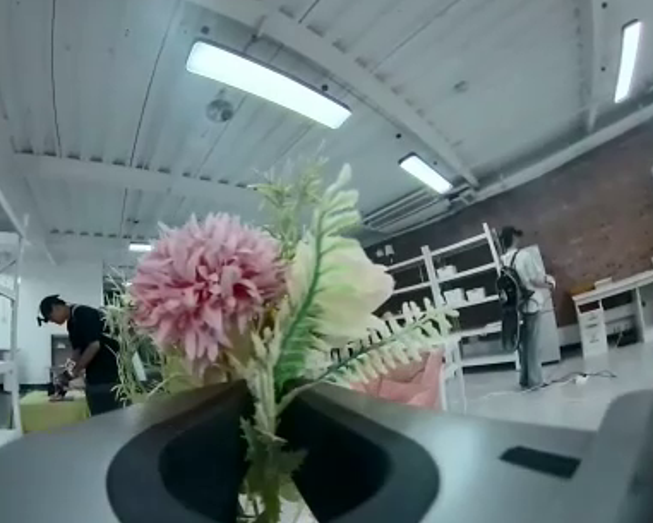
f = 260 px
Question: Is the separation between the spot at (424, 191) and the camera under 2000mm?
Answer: No

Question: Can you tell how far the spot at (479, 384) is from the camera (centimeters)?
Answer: Approx. 307.5cm

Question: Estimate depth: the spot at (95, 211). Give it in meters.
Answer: Approx. 2.531m

